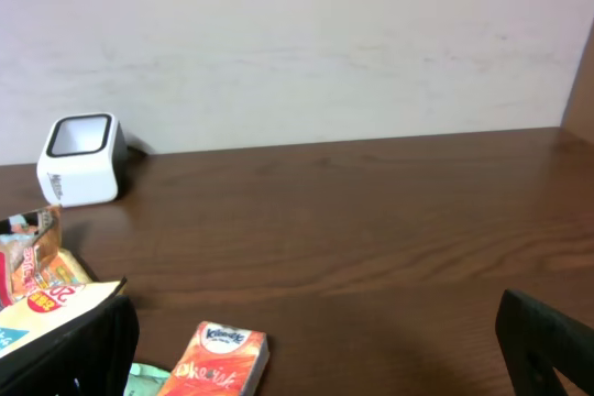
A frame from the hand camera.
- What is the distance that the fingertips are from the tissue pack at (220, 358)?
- 6.7 inches.
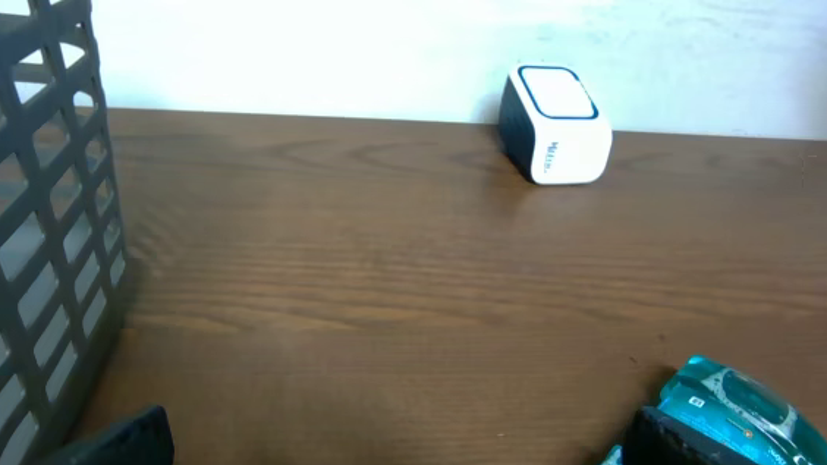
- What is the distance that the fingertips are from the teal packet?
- 7.2 inches.
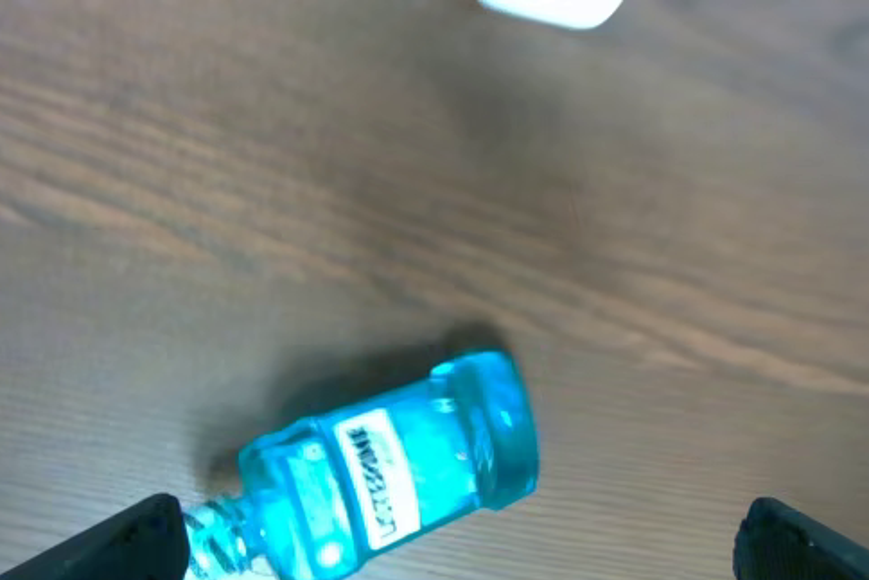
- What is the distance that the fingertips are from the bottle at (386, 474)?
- 6.7 inches.
